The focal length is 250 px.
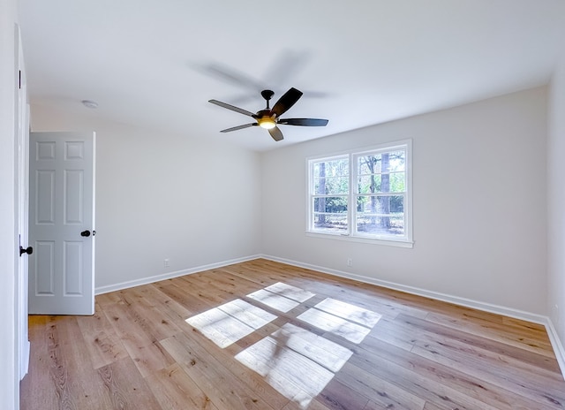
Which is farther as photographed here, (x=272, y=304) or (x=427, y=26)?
(x=272, y=304)

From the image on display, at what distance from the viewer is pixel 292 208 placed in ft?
16.9

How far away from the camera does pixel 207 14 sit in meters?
1.68

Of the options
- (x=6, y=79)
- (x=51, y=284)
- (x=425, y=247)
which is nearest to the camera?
(x=6, y=79)

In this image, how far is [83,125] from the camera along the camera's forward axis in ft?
11.4

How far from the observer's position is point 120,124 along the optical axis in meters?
3.75

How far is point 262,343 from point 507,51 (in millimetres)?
3288

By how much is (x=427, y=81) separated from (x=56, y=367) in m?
4.20

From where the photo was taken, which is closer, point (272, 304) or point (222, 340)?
point (222, 340)

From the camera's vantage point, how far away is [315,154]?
4738mm

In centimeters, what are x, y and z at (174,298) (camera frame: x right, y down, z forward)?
(-147, 127, 339)

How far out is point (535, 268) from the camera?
2717 millimetres

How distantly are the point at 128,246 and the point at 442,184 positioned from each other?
15.1 ft

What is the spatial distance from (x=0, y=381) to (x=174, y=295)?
271 cm

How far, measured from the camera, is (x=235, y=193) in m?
5.30

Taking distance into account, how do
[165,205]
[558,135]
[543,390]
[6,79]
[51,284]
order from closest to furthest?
1. [6,79]
2. [543,390]
3. [558,135]
4. [51,284]
5. [165,205]

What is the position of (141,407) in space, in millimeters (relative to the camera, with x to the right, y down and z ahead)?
(-913, 1313, 1616)

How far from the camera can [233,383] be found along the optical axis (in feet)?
5.99

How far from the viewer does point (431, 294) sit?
11.1 feet

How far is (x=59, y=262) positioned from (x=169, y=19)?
2.85 metres

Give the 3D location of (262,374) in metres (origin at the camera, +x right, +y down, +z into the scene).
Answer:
(-0.15, 1.31, 1.92)

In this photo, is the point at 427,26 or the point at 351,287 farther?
the point at 351,287

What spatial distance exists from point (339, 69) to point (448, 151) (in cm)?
195
